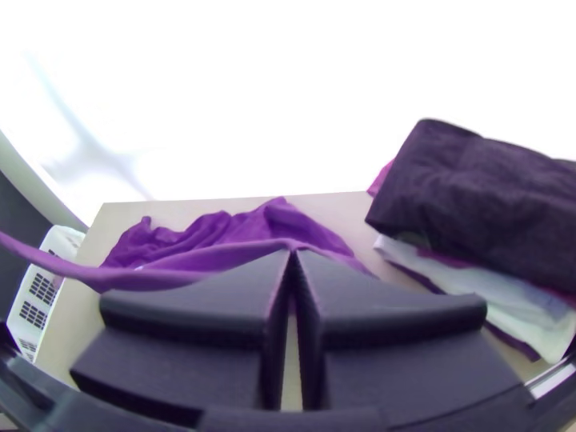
Estimate depth: point (x=362, y=67). (Unit: inches) Reply in plain English.
Answer: I'd say 15.2 inches.
In this photo, does point (x=462, y=102) lie less than 30 inches from the point the shot was taken from? Write 1 for yes and 0 for no.
Answer: 1
Give me the range from the camera to point (x=181, y=93). (Unit: inches) Reply in plain English.
Answer: Its depth is about 18.7 inches.
When you look at this photo, can you tell me which of the two, point (x=302, y=15) or point (x=276, y=229), is positioned farther away from the camera that took it? Reply in plain English.
Answer: It's point (x=276, y=229).
Tell me: point (x=508, y=32) or point (x=152, y=84), which is nearer the camera? Reply in plain English.
Answer: Point (x=508, y=32) is in front.
